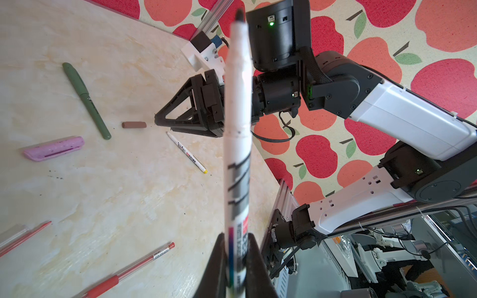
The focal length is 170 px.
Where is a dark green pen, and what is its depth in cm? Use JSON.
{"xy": [72, 73], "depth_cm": 27.9}
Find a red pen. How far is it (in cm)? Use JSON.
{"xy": [105, 286], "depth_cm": 19.9}
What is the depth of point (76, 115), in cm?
26.6
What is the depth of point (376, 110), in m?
0.225
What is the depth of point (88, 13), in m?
0.378
